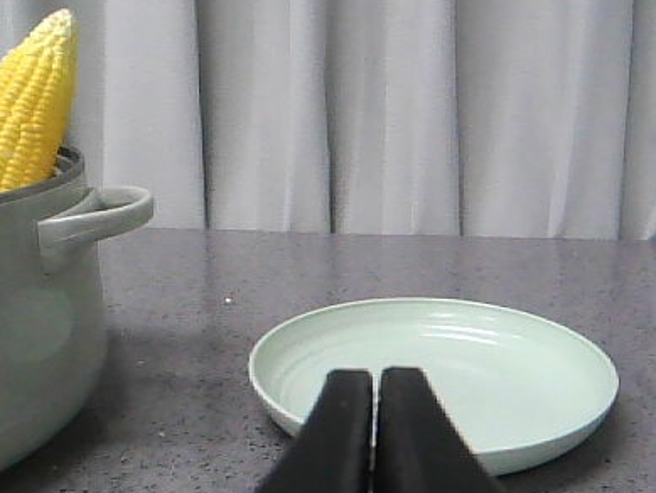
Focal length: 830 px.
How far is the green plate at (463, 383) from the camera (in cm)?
45.4
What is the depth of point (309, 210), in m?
0.83
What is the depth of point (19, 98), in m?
0.41
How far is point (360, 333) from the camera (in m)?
0.53
